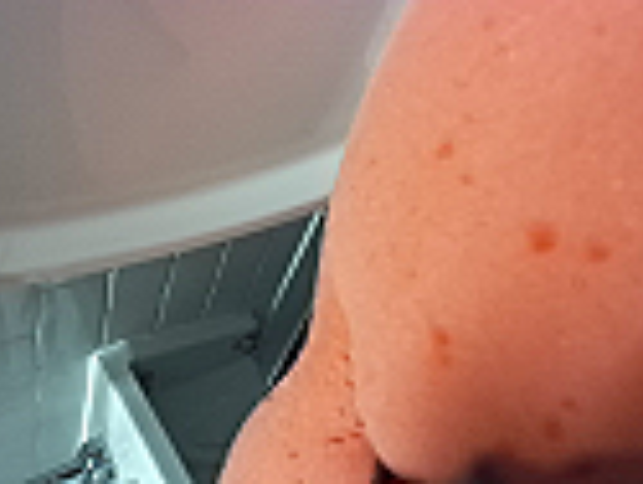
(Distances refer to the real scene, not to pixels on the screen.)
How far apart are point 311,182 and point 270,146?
0.02 metres

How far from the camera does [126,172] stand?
16.2 cm

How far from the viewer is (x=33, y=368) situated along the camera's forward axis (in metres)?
0.62

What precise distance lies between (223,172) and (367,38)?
0.07 metres

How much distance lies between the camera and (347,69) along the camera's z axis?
0.17m

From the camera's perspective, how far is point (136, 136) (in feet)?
0.51

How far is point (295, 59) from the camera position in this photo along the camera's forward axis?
15.9 cm

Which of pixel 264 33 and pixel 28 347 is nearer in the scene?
pixel 264 33

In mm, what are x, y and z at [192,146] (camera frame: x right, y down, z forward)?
(-46, -35, 166)

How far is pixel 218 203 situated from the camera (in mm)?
174

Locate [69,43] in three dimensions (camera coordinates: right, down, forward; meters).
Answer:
(-0.072, -0.057, 0.133)

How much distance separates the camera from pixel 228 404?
0.80 metres

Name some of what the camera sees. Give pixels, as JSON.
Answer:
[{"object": "sponge", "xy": [573, 234]}]

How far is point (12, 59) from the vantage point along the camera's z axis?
129 millimetres

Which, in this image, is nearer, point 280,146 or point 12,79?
point 12,79

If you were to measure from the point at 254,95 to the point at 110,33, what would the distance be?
0.05 metres

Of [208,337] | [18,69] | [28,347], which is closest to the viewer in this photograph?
[18,69]
